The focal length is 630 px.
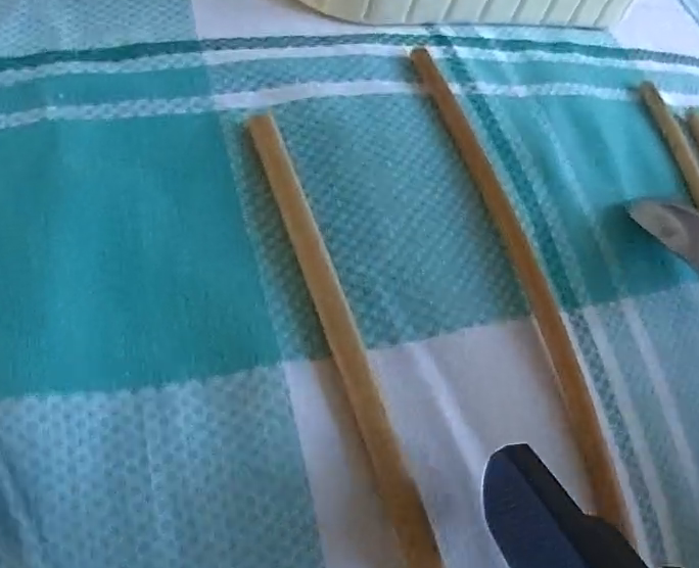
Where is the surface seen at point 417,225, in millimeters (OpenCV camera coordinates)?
(17, -14, 153)

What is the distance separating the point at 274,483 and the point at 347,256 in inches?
2.14

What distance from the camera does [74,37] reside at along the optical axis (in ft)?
0.512

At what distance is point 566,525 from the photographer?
0.088m

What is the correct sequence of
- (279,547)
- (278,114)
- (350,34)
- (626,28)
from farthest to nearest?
(626,28)
(350,34)
(278,114)
(279,547)

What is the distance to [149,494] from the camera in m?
0.108

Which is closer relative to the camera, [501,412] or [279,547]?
[279,547]

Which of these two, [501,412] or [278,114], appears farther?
[278,114]

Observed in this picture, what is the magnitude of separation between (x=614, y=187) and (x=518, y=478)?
0.115 metres

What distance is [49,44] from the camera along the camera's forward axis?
6.01 inches

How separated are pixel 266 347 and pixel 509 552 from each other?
0.064 meters

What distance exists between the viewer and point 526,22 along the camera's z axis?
213 millimetres

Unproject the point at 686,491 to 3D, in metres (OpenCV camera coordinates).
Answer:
(0.089, 0.052, 0.140)

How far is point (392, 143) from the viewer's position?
16.3 centimetres

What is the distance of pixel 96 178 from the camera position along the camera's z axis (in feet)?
0.448

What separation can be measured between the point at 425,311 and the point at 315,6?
104mm

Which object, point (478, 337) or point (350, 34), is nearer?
point (478, 337)

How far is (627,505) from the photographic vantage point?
0.434 feet

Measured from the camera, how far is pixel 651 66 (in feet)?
0.749

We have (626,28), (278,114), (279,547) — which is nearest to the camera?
(279,547)

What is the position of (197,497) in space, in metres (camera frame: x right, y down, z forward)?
(-0.027, 0.040, 0.111)
